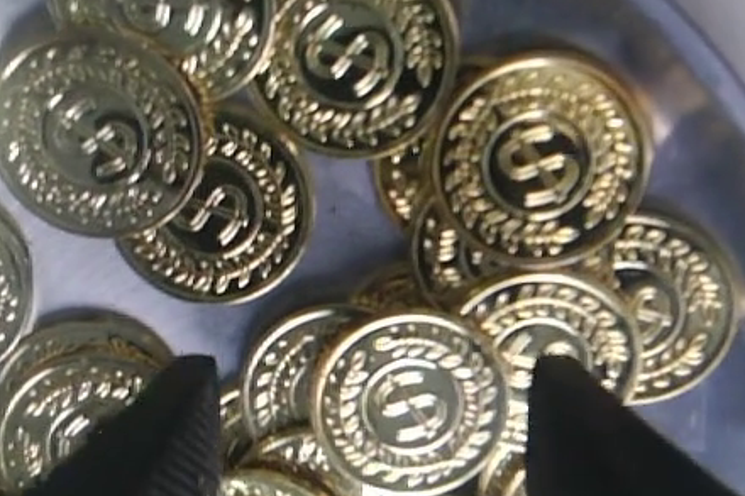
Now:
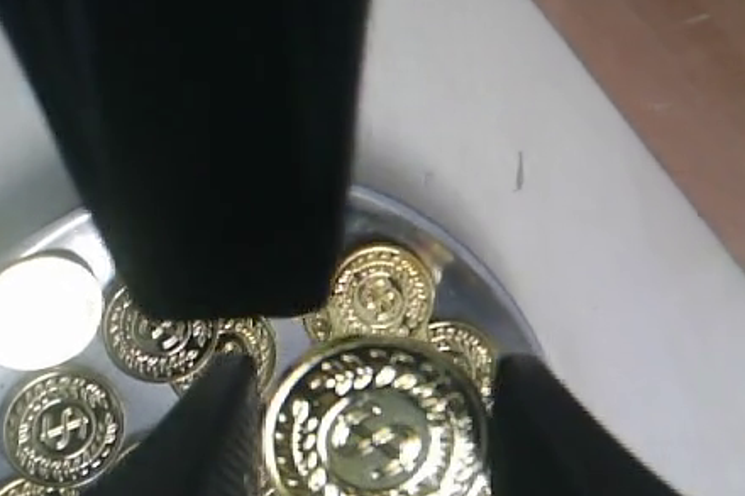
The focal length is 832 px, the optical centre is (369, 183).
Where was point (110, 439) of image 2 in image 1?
[7, 316]
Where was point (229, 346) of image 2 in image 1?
[221, 189]
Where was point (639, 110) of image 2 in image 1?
out of view
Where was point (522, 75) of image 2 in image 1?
out of view
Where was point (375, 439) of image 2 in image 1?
moved
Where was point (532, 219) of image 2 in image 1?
out of view
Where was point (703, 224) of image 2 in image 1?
out of view
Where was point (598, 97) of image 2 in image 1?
out of view
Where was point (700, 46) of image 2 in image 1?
out of view
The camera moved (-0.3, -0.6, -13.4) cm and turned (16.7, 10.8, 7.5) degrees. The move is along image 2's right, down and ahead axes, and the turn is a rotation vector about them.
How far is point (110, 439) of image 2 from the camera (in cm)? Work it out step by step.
Match in image 1: (7, 316)
Lens distortion: small
Without the rotation = (7, 316) rotated by (-16.7, -10.8, -7.5) degrees = (-212, 690)
Parallax in x = -212 - 110 = -322 px
Pixels from centre = -212 - 369 = -581 px
Depth = (focal length * move right - pixels from centre * move ahead) / parallax = (832 * (-0.3) - (-581) * (-13.4)) / (-322) = (-249.6 - 7785.4) / (-322) = -8035 / (-322) = 25.0 cm
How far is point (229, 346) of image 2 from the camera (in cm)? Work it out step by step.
Match in image 1: (221, 189)
Lens distortion: small
Without the rotation = (221, 189) rotated by (-16.7, -10.8, -7.5) degrees = (58, 480)
Parallax in x = 58 - 229 = -171 px
Pixels from centre = 58 - 369 = -311 px
Depth = (focal length * move right - pixels from centre * move ahead) / parallax = (832 * (-0.3) - (-311) * (-13.4)) / (-171) = (-249.6 - 4167.4) / (-171) = -4417 / (-171) = 25.8 cm
